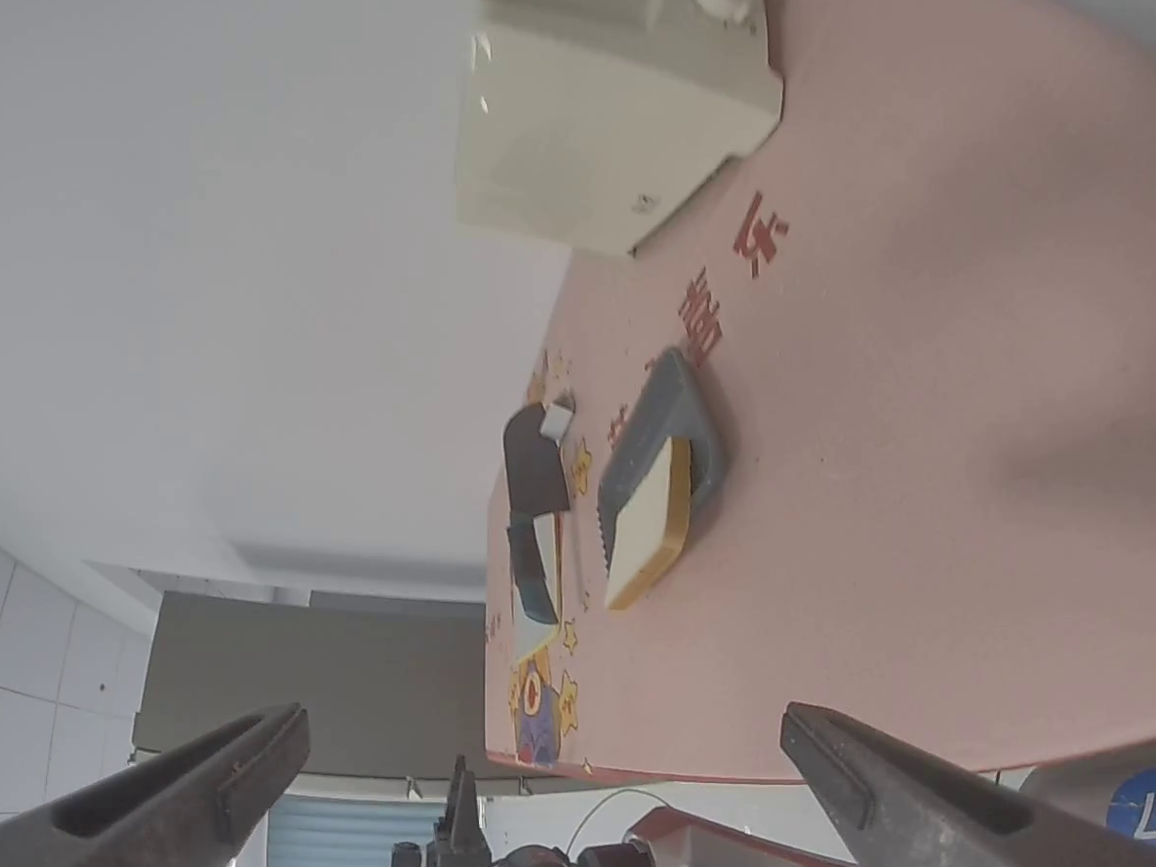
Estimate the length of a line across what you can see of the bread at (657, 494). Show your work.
Real size ≈ 10.5 cm
Opposite edges: (639, 598), (667, 438)
Size in pixels = √((667 - 639)² + (598 - 438)²) = 162 px
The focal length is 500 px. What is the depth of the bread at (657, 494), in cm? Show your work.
Depth = focal length · real size / size in pixels = 500 · 10.5 / 162 = 32.4 cm
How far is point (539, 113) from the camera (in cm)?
23.4
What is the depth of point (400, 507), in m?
1.252
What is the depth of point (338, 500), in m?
1.208
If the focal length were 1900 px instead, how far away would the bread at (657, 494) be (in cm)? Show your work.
Depth = focal length · real size / size in pixels = 1900 · 10.5 / 162 = 123.1 cm
